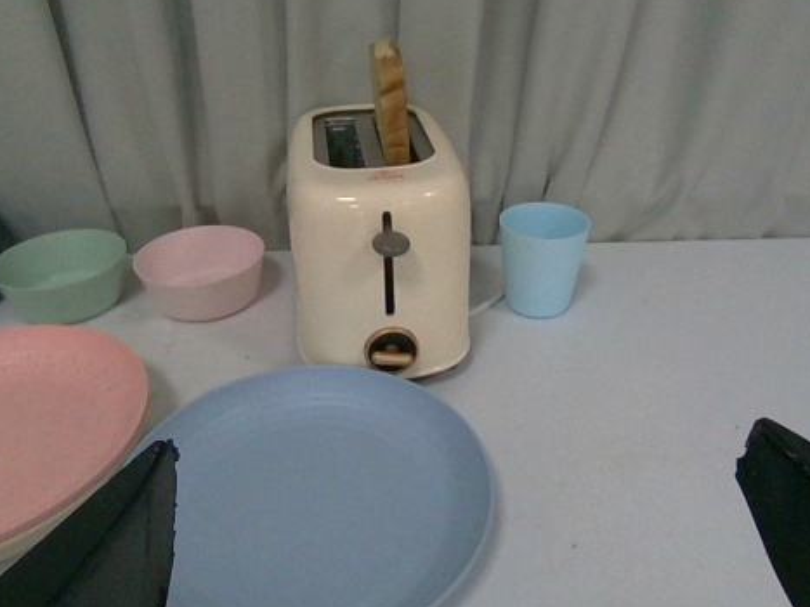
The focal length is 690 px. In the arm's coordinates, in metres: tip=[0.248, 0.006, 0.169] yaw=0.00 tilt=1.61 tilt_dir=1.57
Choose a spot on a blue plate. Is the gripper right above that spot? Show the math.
Blue plate: at (314, 507)
Spot straight below the gripper: below the picture
Offset right in the picture ≈ -0.055 m
Offset up in the picture ≈ 0.237 m
Picture right, in the arm's axes = (cos(yaw), sin(yaw)) = (cos(0.00), sin(0.00)) = (1.000, 0.000)
Picture up, in the arm's axes = (-sin(yaw), cos(yaw)) = (0.000, 1.000)
Move = offset right · picture right + offset up · picture up = -0.055 · (1.000, 0.000) + 0.237 · (0.000, 1.000) = (-0.055, 0.237) m
Target = tip + move = (0.248, 0.006) + (-0.055, 0.237) = (0.193, 0.243) m
Length of the move = √((-0.055)² + 0.237²) = 0.243 m
Lined up (within 0.02 m)? 0.243 ≥ 0.02, so no
